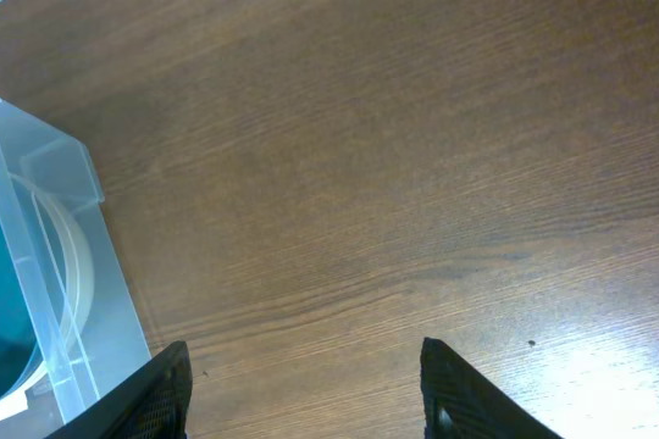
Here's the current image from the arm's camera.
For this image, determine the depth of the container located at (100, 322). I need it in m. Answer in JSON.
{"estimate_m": 0.339}
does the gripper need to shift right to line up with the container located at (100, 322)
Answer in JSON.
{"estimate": false}
